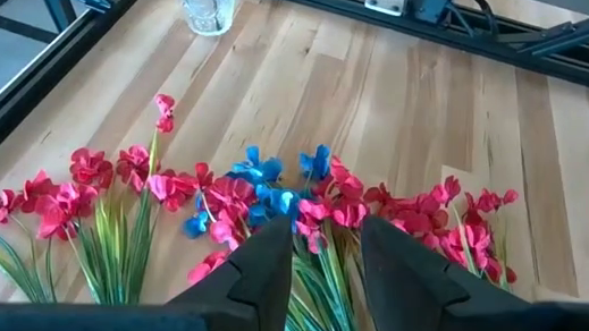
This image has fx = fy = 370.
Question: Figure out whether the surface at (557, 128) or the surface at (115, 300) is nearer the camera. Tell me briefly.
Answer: Closer: the surface at (115, 300)

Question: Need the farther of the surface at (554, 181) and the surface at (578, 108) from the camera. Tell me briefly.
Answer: I think the surface at (578, 108).

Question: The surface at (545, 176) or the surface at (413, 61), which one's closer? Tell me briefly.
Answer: It's the surface at (545, 176).

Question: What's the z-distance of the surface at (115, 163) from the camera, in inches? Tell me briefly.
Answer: Somewhere near 13.3 inches.

